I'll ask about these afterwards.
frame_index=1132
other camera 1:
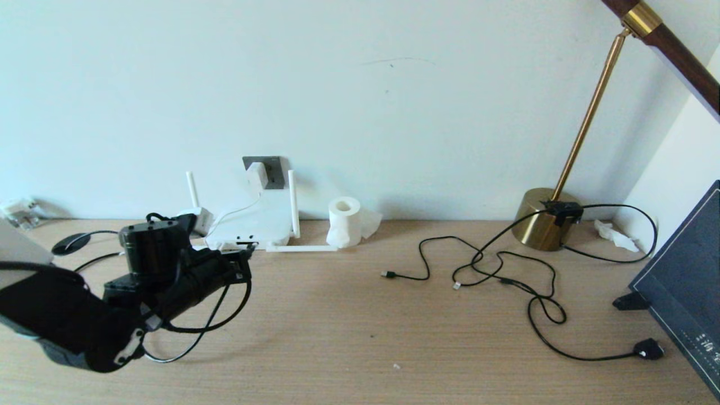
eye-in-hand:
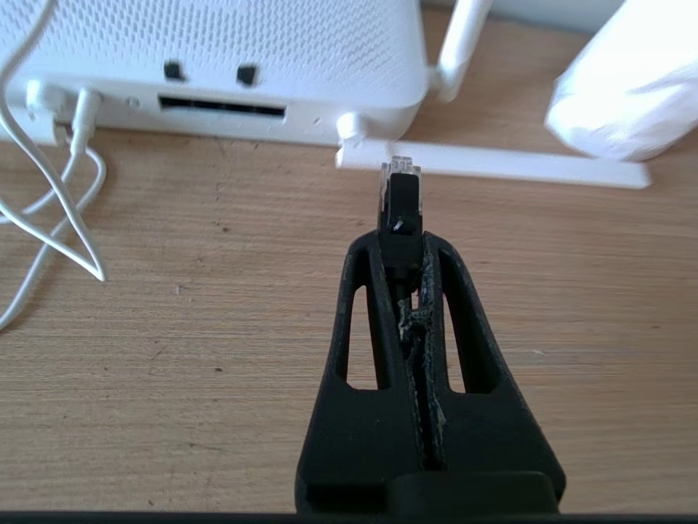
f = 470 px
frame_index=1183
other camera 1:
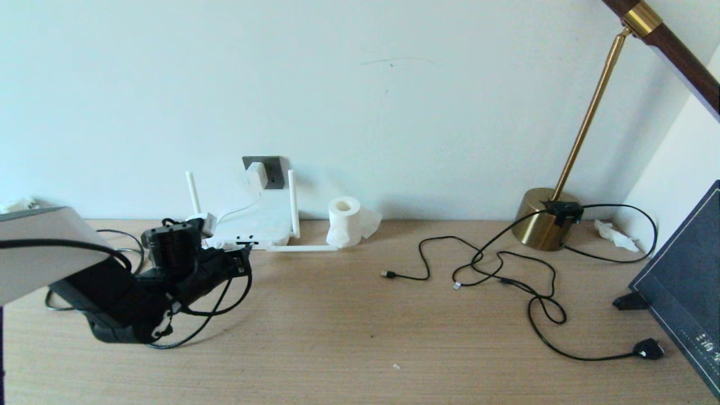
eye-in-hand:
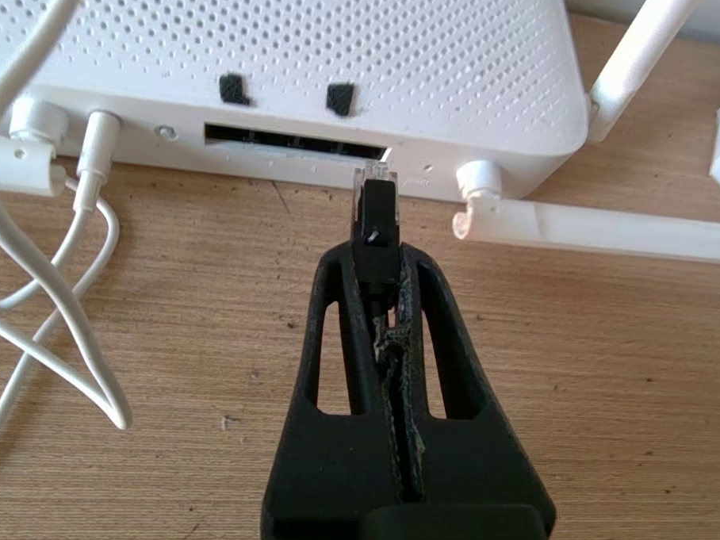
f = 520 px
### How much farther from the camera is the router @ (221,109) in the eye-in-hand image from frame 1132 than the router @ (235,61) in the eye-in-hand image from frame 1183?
0.077 m

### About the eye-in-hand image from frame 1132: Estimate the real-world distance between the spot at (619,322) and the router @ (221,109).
0.231 m

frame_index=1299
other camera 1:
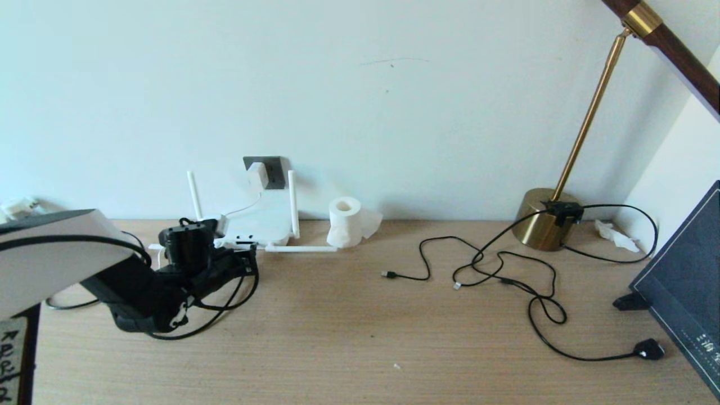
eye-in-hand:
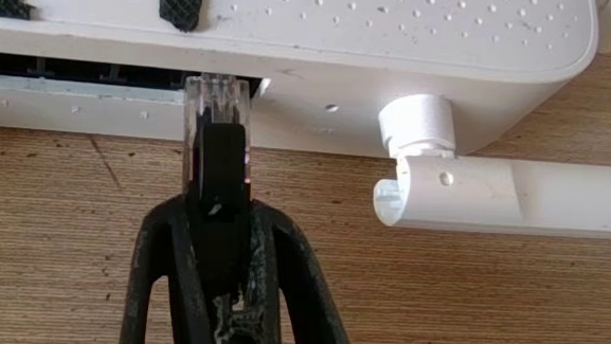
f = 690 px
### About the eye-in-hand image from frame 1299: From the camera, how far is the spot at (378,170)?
0.173 m

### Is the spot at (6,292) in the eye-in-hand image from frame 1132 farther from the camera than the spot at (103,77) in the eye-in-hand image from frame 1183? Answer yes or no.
yes

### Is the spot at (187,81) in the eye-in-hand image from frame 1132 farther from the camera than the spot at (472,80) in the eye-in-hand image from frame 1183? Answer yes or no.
yes

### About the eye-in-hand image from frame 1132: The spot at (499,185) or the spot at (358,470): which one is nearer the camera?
the spot at (358,470)

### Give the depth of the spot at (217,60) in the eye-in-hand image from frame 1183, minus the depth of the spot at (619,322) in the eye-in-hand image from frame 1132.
-0.091 m

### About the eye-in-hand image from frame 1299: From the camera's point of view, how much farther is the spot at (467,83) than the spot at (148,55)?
0.021 m

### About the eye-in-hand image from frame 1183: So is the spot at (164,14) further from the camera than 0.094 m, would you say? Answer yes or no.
yes

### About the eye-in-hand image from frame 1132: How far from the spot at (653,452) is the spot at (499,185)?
0.154 m

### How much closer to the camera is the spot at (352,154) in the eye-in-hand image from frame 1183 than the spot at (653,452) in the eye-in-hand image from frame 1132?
0.043 m

